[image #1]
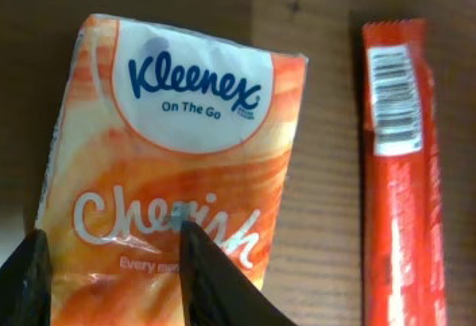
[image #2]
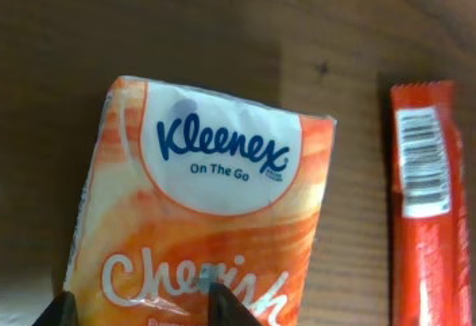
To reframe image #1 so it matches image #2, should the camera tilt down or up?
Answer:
Up
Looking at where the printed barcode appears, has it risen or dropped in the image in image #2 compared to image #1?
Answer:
Dropped
